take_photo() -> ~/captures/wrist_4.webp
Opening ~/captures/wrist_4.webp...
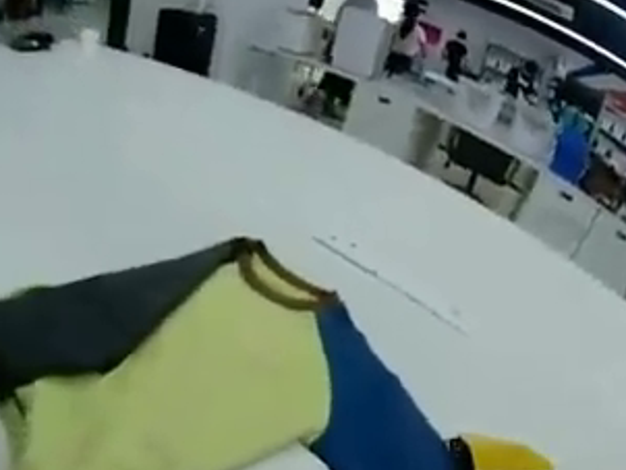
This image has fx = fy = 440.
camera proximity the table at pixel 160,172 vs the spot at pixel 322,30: the table at pixel 160,172
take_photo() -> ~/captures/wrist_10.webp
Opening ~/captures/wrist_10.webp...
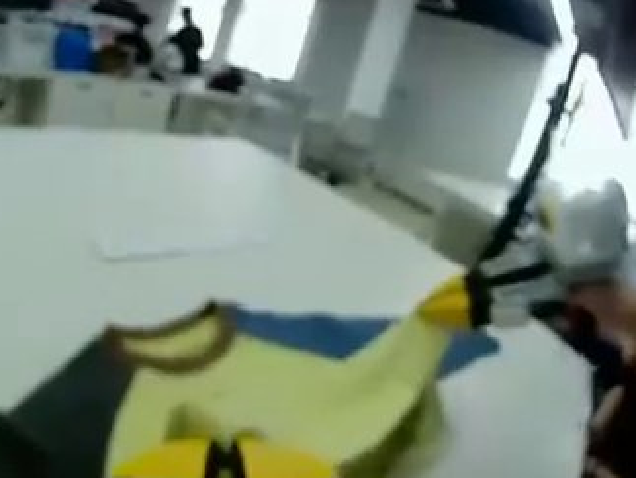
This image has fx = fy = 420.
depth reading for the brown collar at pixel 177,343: 35.6 cm
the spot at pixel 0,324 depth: 27.8 cm
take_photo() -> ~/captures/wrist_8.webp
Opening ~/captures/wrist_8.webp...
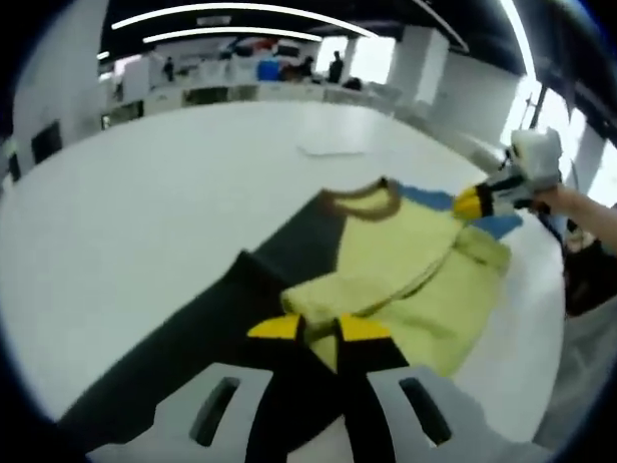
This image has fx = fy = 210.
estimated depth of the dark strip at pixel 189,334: 12.6 cm
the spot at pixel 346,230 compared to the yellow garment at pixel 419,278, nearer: the yellow garment at pixel 419,278
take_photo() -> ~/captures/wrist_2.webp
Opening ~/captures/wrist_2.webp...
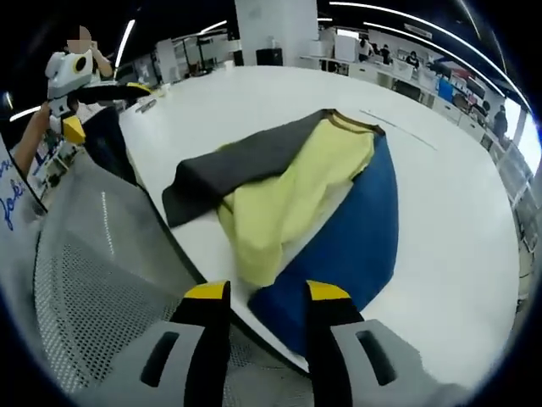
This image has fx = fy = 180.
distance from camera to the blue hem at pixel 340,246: 18.5 cm
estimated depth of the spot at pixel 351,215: 20.9 cm
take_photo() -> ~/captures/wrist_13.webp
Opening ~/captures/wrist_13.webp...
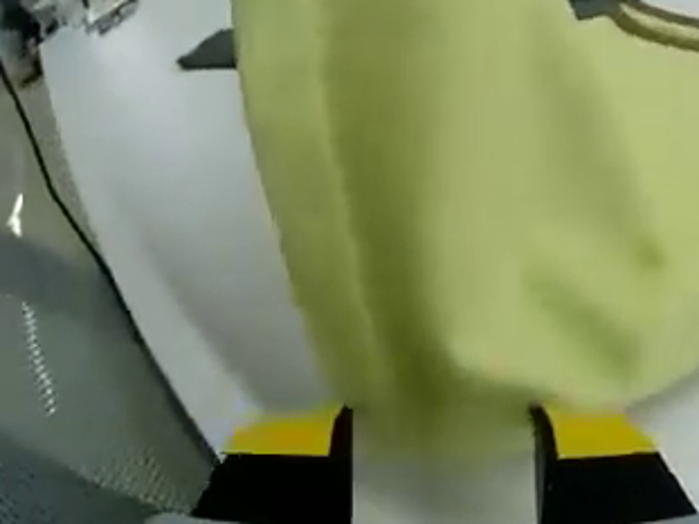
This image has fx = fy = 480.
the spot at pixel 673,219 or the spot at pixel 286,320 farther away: the spot at pixel 286,320
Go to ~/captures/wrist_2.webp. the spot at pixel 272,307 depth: 15.4 cm
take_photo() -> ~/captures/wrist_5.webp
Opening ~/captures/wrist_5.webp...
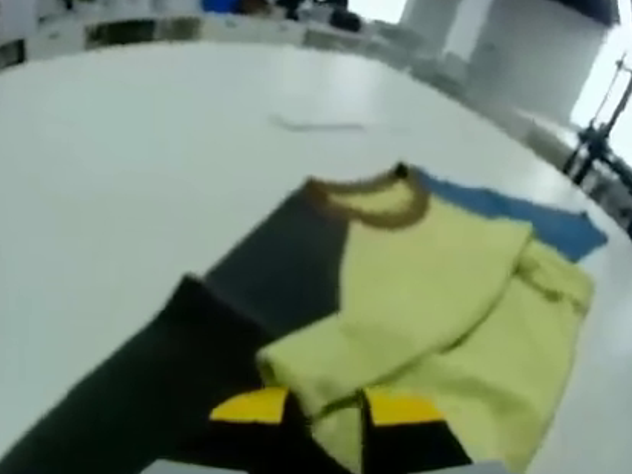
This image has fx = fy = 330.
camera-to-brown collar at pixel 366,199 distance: 27.6 cm
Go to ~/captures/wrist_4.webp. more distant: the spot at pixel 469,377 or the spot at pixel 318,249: the spot at pixel 318,249
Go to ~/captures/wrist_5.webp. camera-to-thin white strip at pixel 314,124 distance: 39.4 cm
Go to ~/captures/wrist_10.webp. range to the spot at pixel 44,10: 420.1 cm
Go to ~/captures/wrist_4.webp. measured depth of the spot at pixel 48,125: 78.2 cm
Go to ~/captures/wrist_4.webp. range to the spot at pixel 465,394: 49.3 cm
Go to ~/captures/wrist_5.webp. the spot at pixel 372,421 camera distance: 8.5 cm
